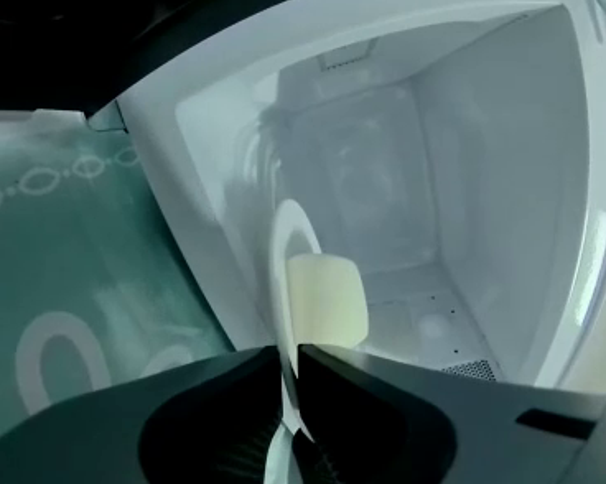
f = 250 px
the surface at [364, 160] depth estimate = 33.8 cm
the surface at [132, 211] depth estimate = 11.3 cm
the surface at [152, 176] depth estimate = 10.4 cm
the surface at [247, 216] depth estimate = 13.9 cm
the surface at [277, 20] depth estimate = 6.9 cm
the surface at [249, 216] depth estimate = 14.2 cm
